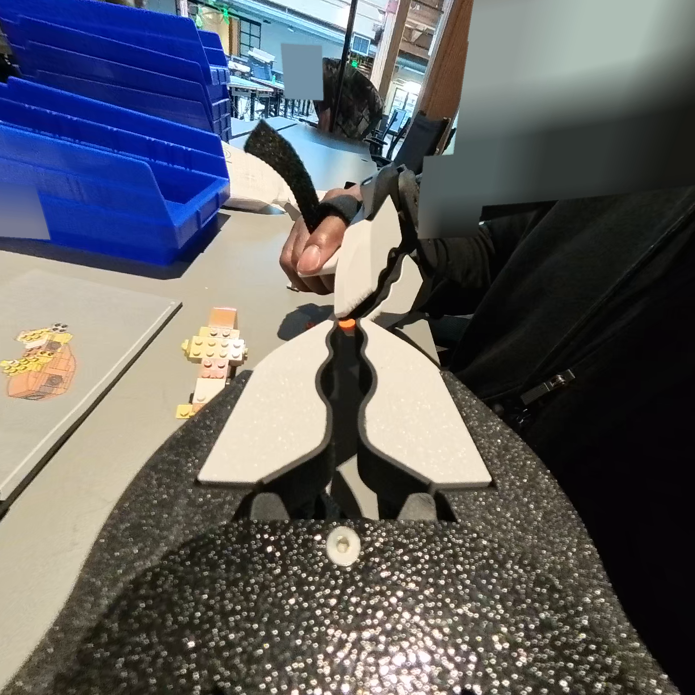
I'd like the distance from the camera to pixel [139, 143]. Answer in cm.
40.0 cm
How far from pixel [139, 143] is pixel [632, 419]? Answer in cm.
59.8 cm
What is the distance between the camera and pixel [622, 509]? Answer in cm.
16.3 cm
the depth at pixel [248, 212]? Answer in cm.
49.5 cm
